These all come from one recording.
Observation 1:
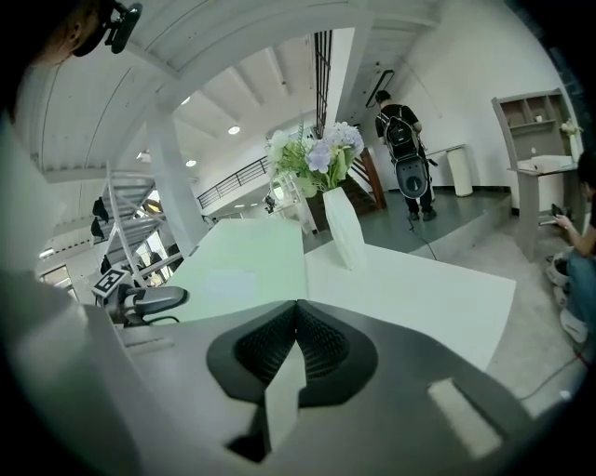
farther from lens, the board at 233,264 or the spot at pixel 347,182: the spot at pixel 347,182
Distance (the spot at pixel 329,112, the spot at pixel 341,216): 395cm
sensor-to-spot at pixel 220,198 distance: 655cm
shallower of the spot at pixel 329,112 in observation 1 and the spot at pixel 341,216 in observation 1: the spot at pixel 341,216 in observation 1
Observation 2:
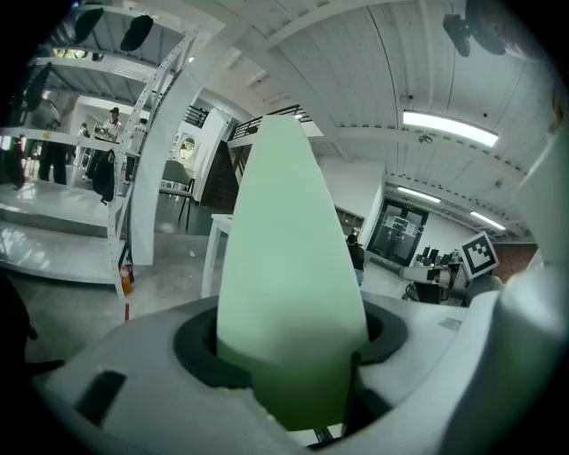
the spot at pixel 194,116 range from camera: 447cm
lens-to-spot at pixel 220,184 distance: 376cm
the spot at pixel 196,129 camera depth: 440cm
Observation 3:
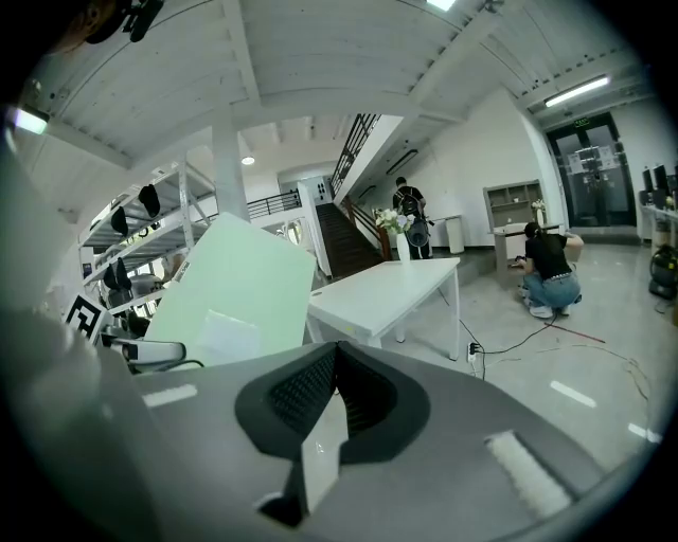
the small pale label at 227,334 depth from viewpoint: 20cm
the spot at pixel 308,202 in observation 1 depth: 275cm
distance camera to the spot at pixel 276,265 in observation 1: 25cm
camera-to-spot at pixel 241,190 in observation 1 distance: 635cm
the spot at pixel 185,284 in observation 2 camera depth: 104cm
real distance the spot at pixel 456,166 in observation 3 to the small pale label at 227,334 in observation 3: 384cm
